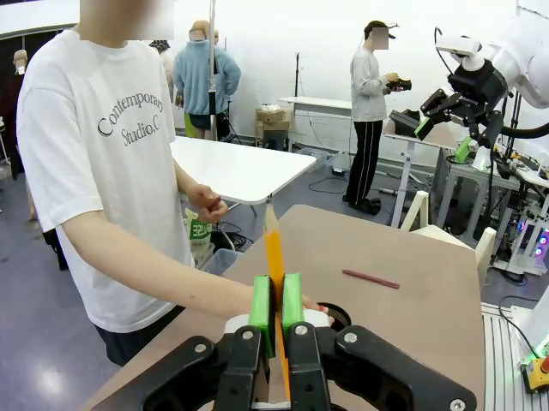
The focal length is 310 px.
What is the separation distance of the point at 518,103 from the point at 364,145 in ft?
4.746

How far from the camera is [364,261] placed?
76.1 centimetres

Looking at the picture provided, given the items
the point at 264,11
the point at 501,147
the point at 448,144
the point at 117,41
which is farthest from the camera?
the point at 264,11

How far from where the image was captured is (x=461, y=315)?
582mm

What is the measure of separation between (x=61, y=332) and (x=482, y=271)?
227.7cm

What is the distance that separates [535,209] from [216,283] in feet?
8.802

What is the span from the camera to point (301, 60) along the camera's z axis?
3877 mm

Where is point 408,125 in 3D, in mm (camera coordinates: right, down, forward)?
(996, -652, 2125)

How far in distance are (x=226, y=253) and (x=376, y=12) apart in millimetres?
3367

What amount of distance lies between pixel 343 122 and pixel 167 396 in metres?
4.224

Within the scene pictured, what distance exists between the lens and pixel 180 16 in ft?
14.479

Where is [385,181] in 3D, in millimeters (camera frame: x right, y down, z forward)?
(1333, -381, 3606)

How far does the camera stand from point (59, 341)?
4.747ft

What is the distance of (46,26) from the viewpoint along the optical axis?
310.0cm

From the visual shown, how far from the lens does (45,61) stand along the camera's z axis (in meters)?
0.355

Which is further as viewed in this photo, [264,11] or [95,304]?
[264,11]

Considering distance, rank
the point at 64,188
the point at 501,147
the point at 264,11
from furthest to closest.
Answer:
the point at 264,11 > the point at 501,147 > the point at 64,188

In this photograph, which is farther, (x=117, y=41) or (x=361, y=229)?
(x=361, y=229)

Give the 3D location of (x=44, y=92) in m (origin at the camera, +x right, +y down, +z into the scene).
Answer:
(-0.354, -0.183, 0.357)

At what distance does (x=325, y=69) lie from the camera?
3797 mm

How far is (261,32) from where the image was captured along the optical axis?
3.937m

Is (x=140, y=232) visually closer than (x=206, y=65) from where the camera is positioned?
Yes

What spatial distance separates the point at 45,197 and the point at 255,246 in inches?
20.93
